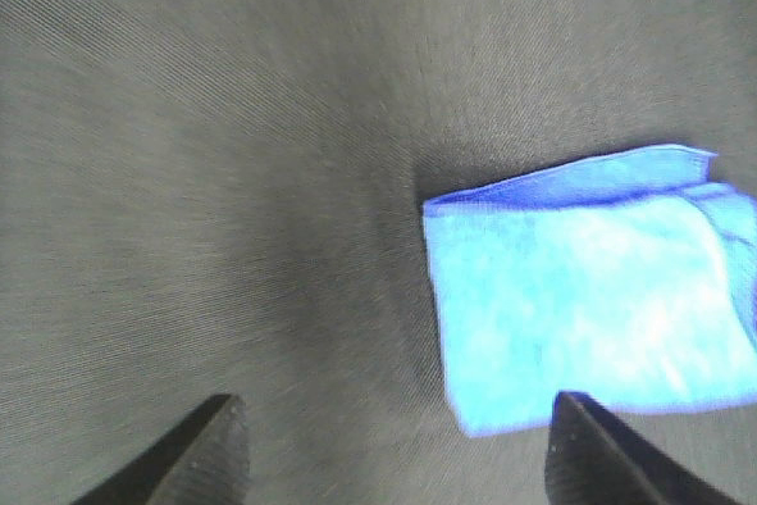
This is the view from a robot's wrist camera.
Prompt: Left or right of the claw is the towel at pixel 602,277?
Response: Right

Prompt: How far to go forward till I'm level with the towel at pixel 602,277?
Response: 0.183 m

